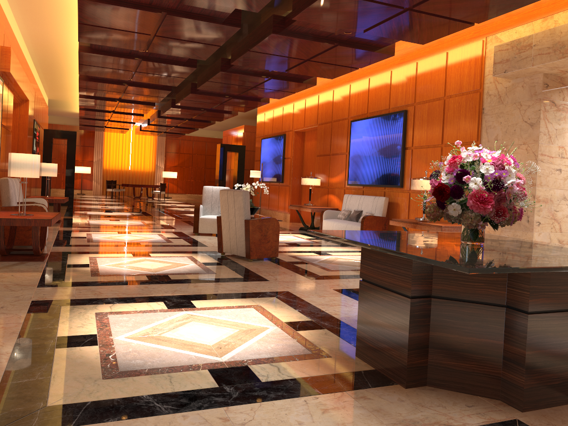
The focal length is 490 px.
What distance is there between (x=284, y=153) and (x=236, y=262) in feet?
27.4

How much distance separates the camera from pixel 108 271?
546 centimetres

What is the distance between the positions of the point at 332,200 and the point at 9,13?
771 centimetres

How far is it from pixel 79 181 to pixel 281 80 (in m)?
20.2

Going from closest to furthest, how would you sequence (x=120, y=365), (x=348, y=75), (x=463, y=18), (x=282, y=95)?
(x=120, y=365) → (x=463, y=18) → (x=348, y=75) → (x=282, y=95)

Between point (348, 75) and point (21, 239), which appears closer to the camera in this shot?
point (21, 239)

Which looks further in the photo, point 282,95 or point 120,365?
point 282,95

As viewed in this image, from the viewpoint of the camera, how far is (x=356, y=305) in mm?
4451

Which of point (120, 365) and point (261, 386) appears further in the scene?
point (120, 365)

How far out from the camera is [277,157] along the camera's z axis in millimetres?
14991

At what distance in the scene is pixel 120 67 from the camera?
1003 cm

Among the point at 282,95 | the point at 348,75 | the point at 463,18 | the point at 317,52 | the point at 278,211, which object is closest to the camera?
the point at 463,18

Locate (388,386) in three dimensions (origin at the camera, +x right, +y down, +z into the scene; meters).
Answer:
(0.56, 1.04, 2.65)

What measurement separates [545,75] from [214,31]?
15.3 feet

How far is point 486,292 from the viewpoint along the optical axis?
2.57m

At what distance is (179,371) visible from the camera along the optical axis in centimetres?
270

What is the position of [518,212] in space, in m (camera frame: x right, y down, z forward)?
(1.44, 0.12, 3.02)

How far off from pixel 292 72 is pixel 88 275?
597 cm

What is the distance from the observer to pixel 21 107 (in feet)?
37.6

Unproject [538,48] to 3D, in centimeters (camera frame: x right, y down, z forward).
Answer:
(322, -183, 621)

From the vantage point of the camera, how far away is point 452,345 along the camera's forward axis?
2.63 meters

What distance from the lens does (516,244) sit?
10.7 feet

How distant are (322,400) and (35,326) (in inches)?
83.4
